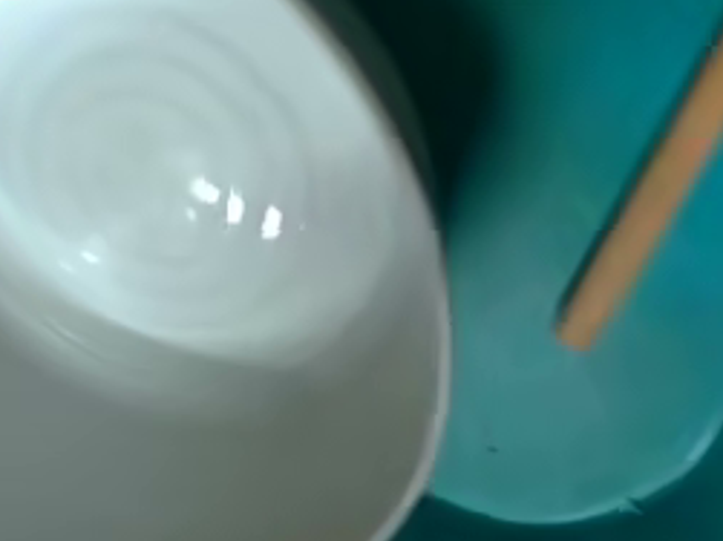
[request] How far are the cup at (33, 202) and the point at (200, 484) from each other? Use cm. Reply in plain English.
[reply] distance from the cup at (33, 202) to the point at (200, 484) is roughly 5.9 cm
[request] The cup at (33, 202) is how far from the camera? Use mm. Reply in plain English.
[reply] The cup at (33, 202) sits 173 mm from the camera.
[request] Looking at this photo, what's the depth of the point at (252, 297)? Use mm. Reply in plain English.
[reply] From where the picture was taken, the point at (252, 297) is about 168 mm away.
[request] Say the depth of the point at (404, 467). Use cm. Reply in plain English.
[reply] The point at (404, 467) lies at roughly 12.9 cm from the camera.
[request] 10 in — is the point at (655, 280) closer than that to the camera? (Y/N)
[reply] Y
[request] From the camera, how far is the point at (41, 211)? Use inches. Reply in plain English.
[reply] Measured from the camera, the point at (41, 211) is 6.8 in away.
